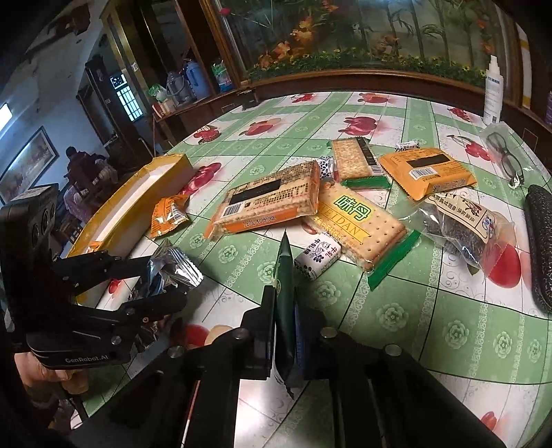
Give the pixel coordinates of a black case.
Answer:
[542, 241]

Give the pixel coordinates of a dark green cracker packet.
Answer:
[285, 276]

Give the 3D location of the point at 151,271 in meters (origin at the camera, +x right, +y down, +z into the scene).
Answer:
(-0.107, 0.028, 0.150)

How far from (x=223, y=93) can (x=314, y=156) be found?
1.462 m

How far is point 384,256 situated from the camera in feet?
0.451

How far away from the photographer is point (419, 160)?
0.183 m

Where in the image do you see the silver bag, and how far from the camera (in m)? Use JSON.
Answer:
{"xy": [176, 269], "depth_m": 0.151}

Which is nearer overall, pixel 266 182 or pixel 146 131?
pixel 266 182

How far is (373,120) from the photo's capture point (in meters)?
0.309

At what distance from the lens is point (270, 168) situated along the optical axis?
275 millimetres

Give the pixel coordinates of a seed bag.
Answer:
(466, 227)

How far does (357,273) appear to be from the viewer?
0.491ft

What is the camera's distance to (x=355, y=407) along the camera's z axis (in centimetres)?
3.9

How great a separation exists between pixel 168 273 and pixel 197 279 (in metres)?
0.025

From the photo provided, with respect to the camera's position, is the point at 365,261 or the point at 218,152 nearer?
the point at 365,261

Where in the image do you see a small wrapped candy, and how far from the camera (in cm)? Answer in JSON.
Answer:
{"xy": [319, 257], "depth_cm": 15.2}

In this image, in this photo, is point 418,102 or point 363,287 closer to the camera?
point 363,287

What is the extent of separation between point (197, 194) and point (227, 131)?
25.1 cm

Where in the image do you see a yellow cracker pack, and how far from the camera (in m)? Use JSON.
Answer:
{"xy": [359, 224], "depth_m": 0.153}

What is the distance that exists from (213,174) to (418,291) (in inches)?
12.29

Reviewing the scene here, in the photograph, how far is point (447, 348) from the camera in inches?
3.63

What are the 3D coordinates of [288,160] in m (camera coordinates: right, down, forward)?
(0.010, -0.105, 0.276)

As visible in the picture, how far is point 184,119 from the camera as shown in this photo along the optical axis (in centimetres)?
146.2
